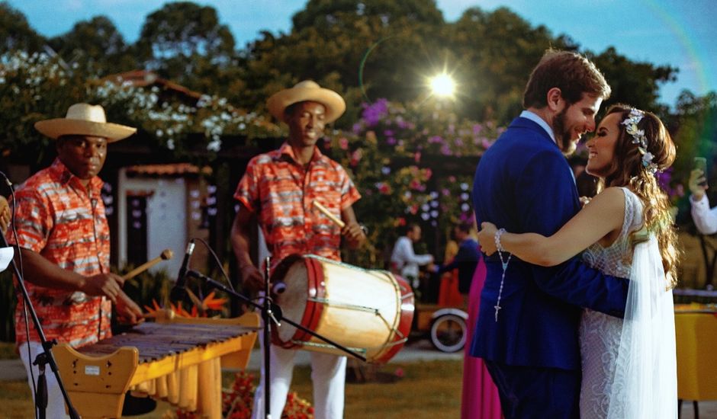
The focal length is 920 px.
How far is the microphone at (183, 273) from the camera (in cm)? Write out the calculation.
Edge pixels: (194, 240), (174, 301)
True size across the line of sight: about 25.0 cm
Size in pixels = sqrt((194 - 174)^2 + (301 - 240)^2) = 64 px
Depth = focal length * true size / size in pixels = 920 * 25.0 / 64 = 359.4 cm
